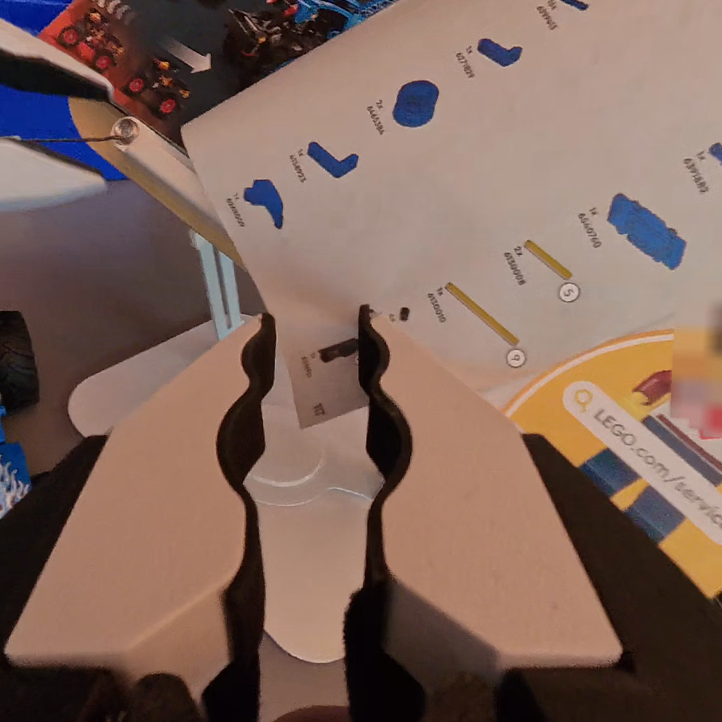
Q: Roughly how much farther back than the surface at (98, 469) is the surface at (536, 243)? (Unit: mm)
A: Approximately 63 millimeters
Q: What's the z-distance of the surface at (501, 308) from the camera? (Unit: mm)
A: Approximately 146 millimeters
Q: Taking depth into account, what's the distance between the surface at (501, 308) and the surface at (275, 624)? (Unit: mm)
A: Approximately 224 millimeters
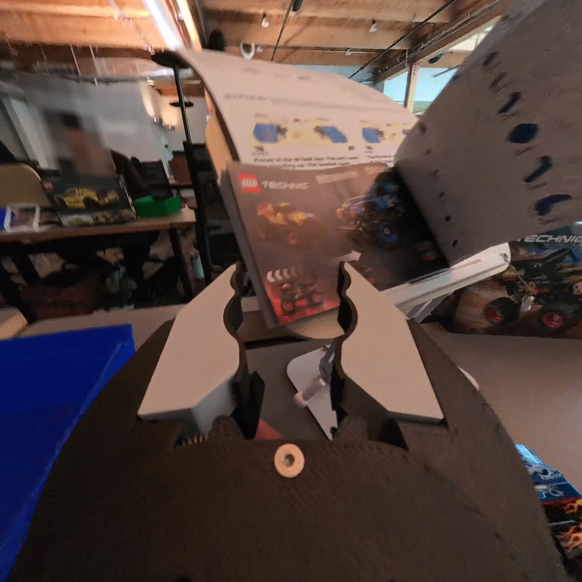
Q: Roughly how much farther back than the surface at (577, 96) is the surface at (423, 207)? (Unit: mm)
A: Approximately 119 millimeters
Q: What's the z-distance of the surface at (364, 163) from the camera? (Unit: mm)
A: Approximately 241 millimeters
Q: Taking depth into account, what's the distance between the surface at (517, 363) and the surface at (121, 373)? (Unit: mm)
A: Approximately 496 millimeters
